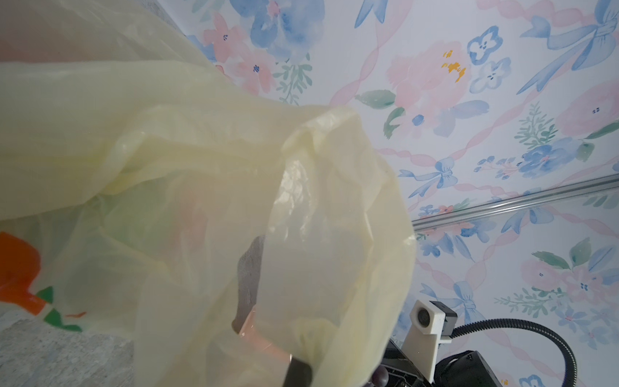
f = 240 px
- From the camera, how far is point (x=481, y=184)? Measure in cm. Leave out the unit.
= 79
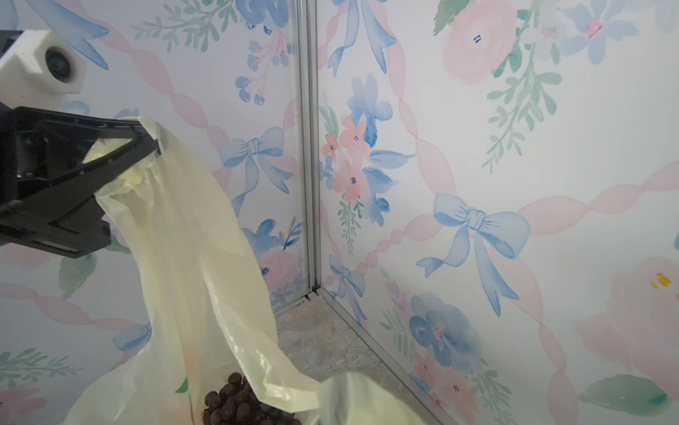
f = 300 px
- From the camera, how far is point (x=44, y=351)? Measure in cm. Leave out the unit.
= 52
